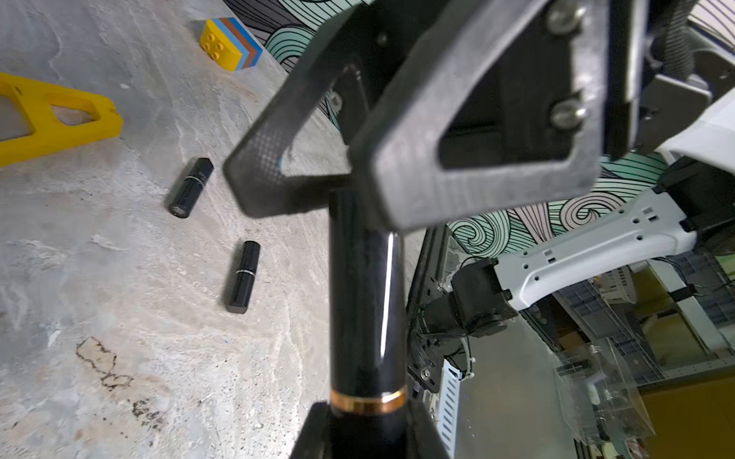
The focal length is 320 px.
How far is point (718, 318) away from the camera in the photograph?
593 mm

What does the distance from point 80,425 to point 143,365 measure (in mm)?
49

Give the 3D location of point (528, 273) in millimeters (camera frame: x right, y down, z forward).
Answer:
(204, 53, 401)

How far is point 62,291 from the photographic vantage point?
0.245 meters

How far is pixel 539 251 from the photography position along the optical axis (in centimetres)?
40.6

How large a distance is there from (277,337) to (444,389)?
27.5 centimetres

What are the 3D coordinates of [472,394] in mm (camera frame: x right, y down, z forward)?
(174, 258, 521)

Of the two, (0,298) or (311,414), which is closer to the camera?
(311,414)

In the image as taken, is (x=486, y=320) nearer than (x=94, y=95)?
No

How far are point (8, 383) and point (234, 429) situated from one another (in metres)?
0.154

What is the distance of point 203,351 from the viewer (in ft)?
0.947

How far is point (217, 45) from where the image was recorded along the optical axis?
0.490 m

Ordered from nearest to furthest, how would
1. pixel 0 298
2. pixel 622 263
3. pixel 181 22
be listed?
1. pixel 0 298
2. pixel 622 263
3. pixel 181 22

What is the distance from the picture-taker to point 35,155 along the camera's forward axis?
0.274 metres

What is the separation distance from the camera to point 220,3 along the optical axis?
0.595 meters

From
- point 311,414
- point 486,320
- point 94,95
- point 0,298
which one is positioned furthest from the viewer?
point 486,320

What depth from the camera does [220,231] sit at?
14.29 inches

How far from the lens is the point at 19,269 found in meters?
0.235

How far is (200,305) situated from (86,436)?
0.384 ft

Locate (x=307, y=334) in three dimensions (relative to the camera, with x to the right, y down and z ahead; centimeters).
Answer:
(-7.0, 11.7, 37.0)

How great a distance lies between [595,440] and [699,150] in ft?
2.328

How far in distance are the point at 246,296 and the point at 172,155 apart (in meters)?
0.182
